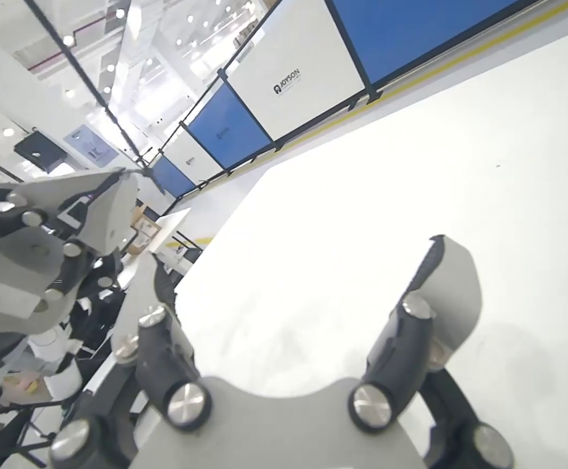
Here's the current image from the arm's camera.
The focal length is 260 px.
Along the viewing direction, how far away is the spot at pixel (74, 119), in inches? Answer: 162.4 in
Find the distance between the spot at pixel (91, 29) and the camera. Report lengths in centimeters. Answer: 467.4 cm
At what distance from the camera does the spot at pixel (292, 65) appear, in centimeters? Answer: 223.7 cm
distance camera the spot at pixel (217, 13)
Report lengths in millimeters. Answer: 5128 mm
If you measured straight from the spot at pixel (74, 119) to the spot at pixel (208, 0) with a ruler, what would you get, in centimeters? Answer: 355.1 cm
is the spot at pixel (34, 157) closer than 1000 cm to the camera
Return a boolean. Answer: true
